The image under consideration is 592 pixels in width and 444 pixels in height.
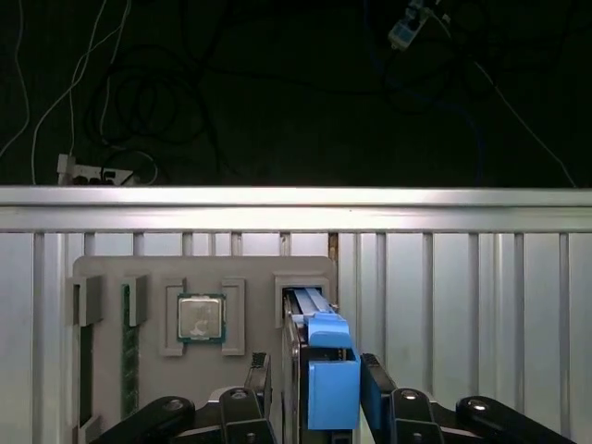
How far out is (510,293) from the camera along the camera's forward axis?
306mm

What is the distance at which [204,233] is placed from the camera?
0.978 feet

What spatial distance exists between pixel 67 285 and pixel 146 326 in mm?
65

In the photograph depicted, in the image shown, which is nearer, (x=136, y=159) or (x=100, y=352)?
(x=100, y=352)

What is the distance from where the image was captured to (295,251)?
30.0 centimetres

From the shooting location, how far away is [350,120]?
1125 mm

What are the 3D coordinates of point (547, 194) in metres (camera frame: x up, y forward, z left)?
(0.027, 0.306, -0.212)

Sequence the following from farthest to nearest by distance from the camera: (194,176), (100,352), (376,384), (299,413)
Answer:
(194,176) > (100,352) > (299,413) > (376,384)

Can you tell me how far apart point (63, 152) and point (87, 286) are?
106.5 centimetres

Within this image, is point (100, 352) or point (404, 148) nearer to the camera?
point (100, 352)

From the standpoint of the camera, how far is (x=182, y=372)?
0.943 feet

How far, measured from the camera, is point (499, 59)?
1135mm

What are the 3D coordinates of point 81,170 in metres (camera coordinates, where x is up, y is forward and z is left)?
(0.171, 1.108, 0.654)

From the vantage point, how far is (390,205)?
0.305m

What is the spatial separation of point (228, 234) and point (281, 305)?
80 mm

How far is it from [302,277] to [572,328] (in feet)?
0.778

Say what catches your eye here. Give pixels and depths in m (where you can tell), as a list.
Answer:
- processor chip (201, 319): 0.277 m
- ribbed aluminium worktop (462, 306): 0.305 m
- green memory module (130, 362): 0.273 m
- grey fixture tray (251, 278): 0.290 m
- white power strip (93, 170): 1.107 m
- disk (314, 306)

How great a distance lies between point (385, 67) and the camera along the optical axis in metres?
1.126
